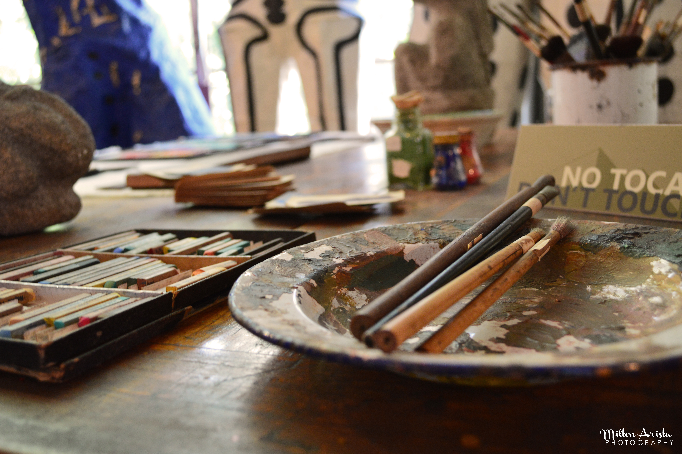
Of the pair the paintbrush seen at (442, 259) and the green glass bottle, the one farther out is the green glass bottle.
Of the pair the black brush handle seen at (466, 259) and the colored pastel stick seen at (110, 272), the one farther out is the colored pastel stick.
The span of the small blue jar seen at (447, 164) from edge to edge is 3.4 cm.
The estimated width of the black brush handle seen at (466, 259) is 0.8 cm.
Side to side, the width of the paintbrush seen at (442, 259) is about 0.9 cm.
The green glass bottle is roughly 5.3 cm across.
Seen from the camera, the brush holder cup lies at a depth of 79.8 cm.
